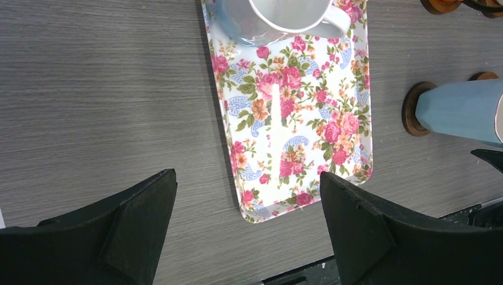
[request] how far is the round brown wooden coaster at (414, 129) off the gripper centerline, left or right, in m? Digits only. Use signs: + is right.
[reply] +0.271
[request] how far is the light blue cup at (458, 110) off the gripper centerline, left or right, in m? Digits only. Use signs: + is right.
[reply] +0.282
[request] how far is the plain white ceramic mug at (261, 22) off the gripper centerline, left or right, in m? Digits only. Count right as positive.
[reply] +0.010
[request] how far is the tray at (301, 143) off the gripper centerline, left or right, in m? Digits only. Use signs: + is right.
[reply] +0.068
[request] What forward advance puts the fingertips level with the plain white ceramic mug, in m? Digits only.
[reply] 0.127
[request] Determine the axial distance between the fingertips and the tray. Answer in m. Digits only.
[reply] 0.137
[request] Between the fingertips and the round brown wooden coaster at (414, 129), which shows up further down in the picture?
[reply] the fingertips
